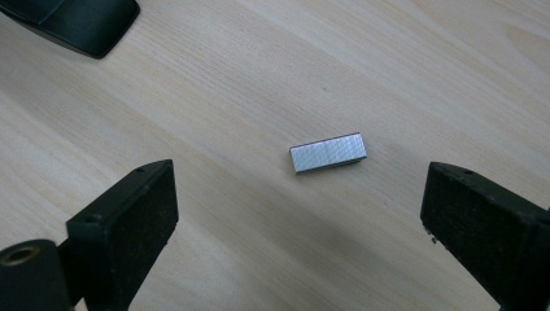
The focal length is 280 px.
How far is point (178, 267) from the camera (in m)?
0.133
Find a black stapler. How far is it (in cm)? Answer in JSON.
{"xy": [84, 23], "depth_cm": 14.3}
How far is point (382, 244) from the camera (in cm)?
13.2
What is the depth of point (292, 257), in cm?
13.2
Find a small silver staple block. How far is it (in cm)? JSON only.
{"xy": [336, 152], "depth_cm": 13.0}
